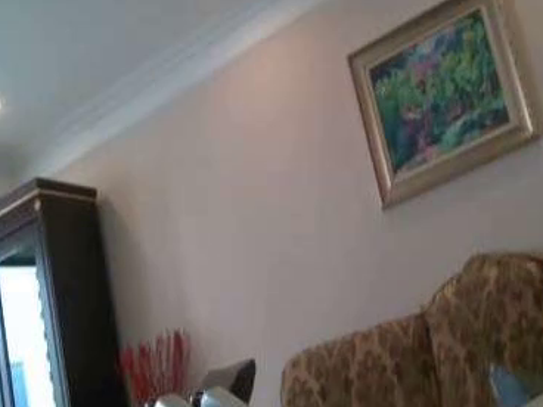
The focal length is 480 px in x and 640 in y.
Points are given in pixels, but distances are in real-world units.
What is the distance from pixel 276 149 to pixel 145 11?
36.07 inches

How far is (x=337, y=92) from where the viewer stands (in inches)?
103.06

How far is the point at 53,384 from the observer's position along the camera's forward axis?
109.69 inches

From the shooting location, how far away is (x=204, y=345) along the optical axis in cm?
286.6

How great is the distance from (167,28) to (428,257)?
1813mm

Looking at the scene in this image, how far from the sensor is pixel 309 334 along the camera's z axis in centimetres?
256.2

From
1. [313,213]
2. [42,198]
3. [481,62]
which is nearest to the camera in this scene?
[481,62]

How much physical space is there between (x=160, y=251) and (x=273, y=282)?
796 mm

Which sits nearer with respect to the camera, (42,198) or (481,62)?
(481,62)

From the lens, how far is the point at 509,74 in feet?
7.180

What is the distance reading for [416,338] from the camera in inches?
80.35

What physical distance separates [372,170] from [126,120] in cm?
169.5

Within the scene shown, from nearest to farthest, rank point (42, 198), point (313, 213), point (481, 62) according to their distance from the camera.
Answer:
1. point (481, 62)
2. point (313, 213)
3. point (42, 198)

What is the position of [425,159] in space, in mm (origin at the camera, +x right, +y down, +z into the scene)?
(788, -168, 2365)

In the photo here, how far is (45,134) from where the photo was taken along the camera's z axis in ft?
11.661

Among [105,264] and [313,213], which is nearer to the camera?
[313,213]

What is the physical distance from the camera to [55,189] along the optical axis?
3.080m

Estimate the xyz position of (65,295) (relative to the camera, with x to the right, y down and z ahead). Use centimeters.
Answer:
(-115.4, 39.6, 292.2)

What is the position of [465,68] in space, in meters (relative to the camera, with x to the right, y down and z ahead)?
(0.971, -0.509, 2.294)

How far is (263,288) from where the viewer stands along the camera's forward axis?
272.2 centimetres

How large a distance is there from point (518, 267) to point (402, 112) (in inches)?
33.47

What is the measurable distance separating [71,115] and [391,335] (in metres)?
2.454
